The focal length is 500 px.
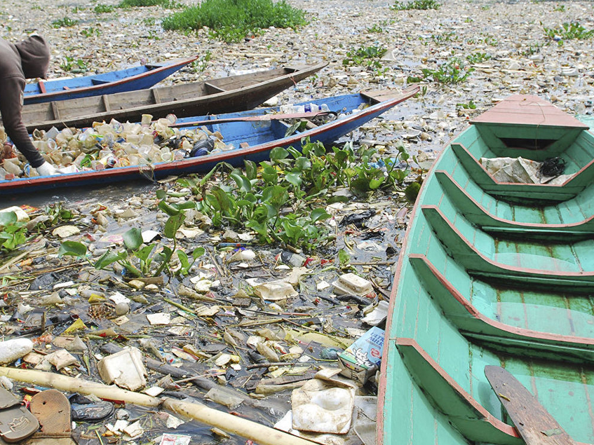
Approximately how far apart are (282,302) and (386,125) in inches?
180

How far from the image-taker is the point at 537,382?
8.04 ft

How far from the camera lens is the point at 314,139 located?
5.60 metres

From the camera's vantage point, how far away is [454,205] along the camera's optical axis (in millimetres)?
3664

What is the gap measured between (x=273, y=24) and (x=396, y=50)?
4.50 meters

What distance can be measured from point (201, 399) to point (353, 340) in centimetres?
97

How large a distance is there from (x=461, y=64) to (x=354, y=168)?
634 centimetres

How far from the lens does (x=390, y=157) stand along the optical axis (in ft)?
19.7

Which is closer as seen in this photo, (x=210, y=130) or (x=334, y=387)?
(x=334, y=387)

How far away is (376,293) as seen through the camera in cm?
347

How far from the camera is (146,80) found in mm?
8121

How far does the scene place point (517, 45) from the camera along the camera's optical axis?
1192 centimetres

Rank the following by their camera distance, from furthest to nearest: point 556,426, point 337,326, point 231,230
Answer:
point 231,230, point 337,326, point 556,426

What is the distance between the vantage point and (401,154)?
5.72 metres

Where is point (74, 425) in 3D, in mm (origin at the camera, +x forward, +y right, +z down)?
(2329, -1057, 966)

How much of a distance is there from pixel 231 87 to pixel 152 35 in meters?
7.42

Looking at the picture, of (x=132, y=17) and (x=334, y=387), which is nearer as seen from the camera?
(x=334, y=387)

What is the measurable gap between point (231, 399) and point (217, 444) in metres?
0.30

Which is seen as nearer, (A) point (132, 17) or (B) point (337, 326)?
(B) point (337, 326)

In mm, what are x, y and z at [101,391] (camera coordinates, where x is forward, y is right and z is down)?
(2494, -994, 857)

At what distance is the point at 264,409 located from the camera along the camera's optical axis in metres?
2.52

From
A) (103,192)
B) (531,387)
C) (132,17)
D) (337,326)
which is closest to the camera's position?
(531,387)

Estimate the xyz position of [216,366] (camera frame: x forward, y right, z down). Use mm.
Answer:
(2794, -454, 809)
